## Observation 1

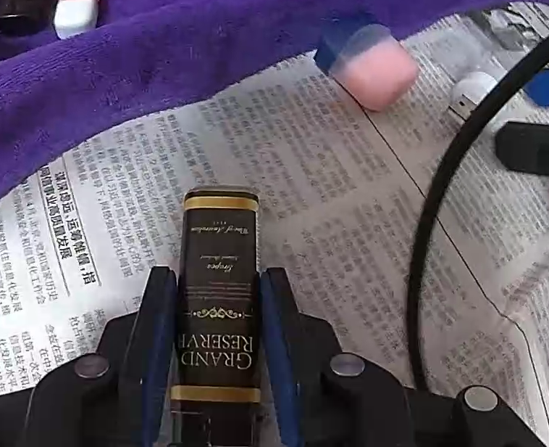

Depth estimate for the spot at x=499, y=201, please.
around 16.2 cm
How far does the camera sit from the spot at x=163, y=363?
around 9.2 cm
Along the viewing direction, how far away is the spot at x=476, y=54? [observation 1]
around 20.1 cm
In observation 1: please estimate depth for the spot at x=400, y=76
around 16.1 cm
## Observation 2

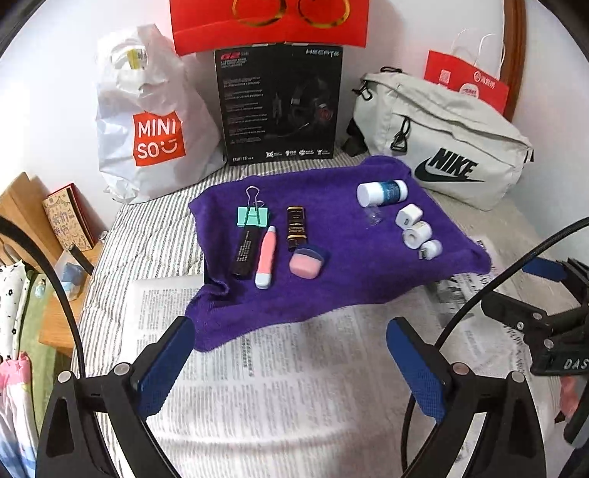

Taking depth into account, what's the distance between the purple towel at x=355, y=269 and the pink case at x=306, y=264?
around 6.3 cm
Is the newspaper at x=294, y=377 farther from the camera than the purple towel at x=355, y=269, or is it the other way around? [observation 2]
the purple towel
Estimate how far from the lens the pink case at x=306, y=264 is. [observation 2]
around 25.8 cm
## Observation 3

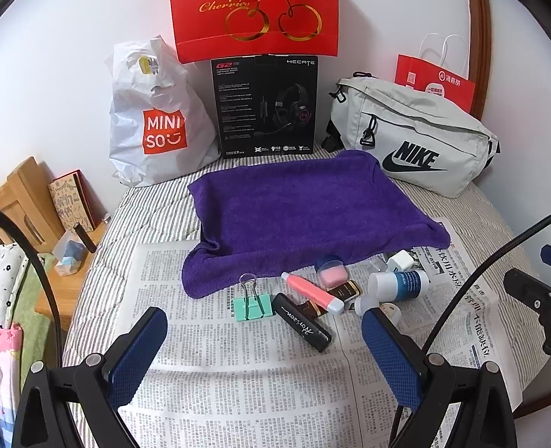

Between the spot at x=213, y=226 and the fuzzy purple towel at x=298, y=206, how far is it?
around 14.3 cm
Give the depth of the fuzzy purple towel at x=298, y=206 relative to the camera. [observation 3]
around 38.3 cm
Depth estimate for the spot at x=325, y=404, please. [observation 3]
around 17.0 cm
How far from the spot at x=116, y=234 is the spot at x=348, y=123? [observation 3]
around 50.1 cm
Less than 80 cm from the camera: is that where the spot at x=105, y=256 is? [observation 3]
yep
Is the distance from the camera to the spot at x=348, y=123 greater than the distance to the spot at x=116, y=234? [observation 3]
yep
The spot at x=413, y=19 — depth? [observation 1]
around 18.6 cm
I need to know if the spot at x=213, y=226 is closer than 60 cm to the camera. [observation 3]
yep
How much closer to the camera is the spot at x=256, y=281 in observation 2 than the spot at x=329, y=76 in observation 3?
23.3 cm
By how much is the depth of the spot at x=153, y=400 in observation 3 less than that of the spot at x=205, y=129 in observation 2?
18.2 cm
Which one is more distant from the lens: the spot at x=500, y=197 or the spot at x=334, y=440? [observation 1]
the spot at x=500, y=197
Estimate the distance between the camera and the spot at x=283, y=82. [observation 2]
around 33.3 cm
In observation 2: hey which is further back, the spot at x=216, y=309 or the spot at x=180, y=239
the spot at x=180, y=239
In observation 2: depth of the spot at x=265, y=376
around 19.4 cm
